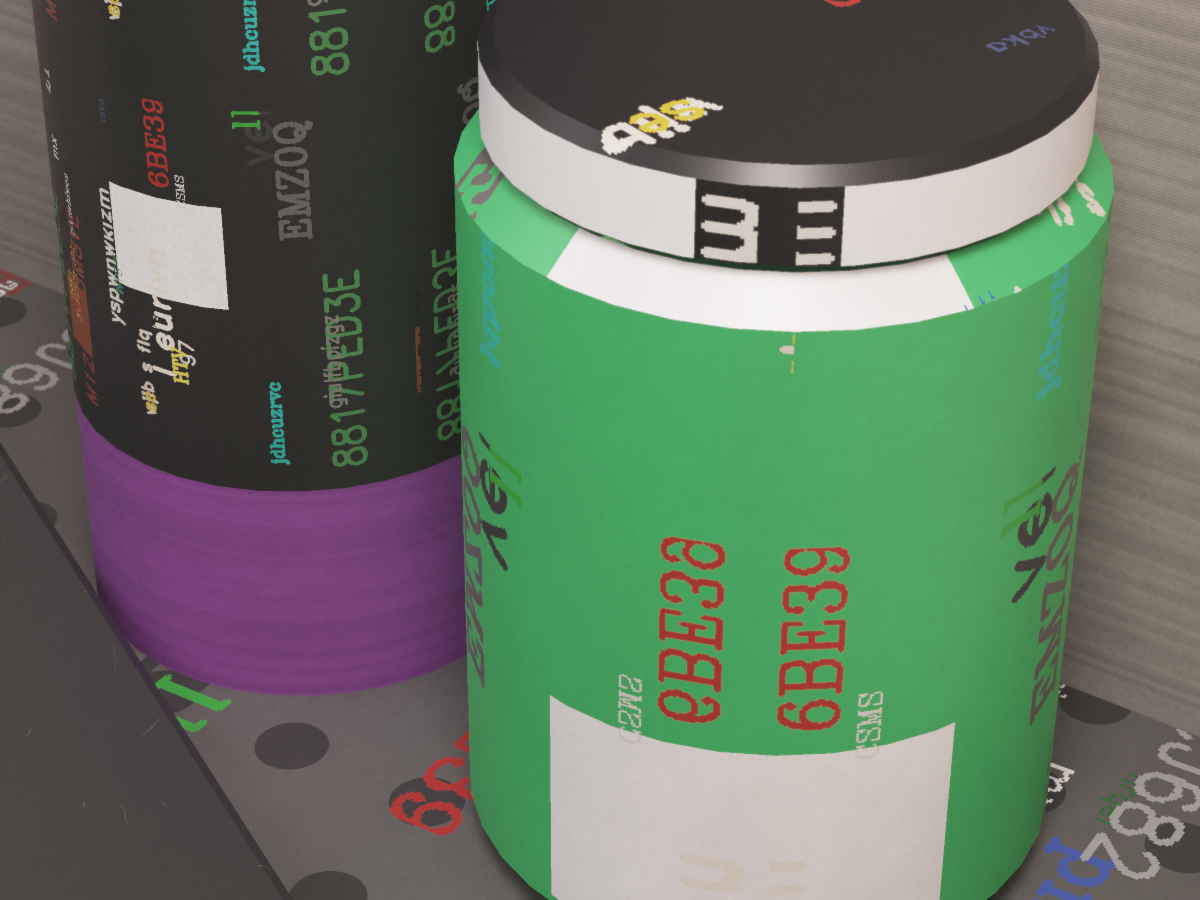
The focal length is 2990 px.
the spot at 491,357 observed depth:
395mm
the jar at 773,437 camera range:
375mm
the spot at 720,617 camera distance:
391mm
the spot at 701,849 / the jar at 773,437 distance:
69mm
